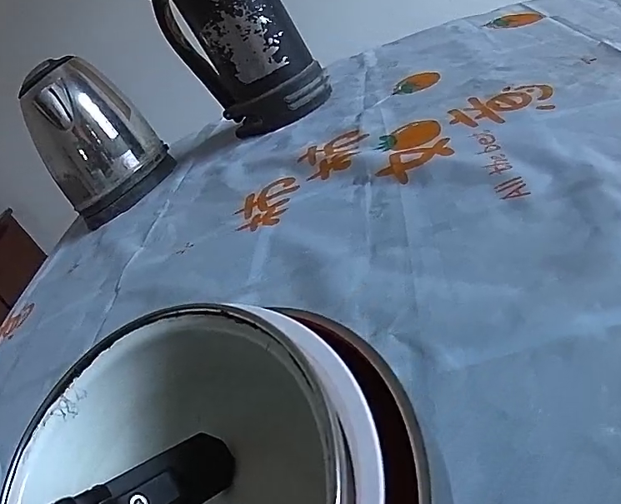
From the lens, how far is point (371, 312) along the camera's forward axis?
256 mm

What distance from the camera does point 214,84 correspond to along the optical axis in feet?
2.020

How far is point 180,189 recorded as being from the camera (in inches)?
23.76

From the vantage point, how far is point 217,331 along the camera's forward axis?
13.5cm

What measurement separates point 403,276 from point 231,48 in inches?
16.27

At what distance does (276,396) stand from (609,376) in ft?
0.412

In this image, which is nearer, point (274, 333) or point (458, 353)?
point (274, 333)

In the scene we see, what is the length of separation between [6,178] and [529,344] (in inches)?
103.27

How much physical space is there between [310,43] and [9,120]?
137.9cm

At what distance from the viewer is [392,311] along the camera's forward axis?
9.78 inches

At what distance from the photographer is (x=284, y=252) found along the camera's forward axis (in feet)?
1.146

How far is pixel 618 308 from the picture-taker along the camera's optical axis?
0.612 feet

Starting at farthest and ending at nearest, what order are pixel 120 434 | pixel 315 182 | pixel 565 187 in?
pixel 315 182 > pixel 565 187 > pixel 120 434

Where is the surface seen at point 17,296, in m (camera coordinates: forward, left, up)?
(2.222, 1.434, -0.134)

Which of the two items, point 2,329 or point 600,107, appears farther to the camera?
point 2,329

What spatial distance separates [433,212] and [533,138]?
0.100 m

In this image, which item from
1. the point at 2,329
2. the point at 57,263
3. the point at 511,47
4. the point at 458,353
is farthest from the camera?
the point at 57,263

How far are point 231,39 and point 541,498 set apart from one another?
21.82 inches

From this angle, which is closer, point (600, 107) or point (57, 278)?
point (600, 107)

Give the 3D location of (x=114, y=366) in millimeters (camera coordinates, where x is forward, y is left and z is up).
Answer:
(145, 60, -32)

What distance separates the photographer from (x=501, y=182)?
0.299 meters

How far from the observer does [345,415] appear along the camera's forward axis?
9.6 cm

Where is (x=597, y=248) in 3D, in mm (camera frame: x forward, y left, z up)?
(219, -135, 8)
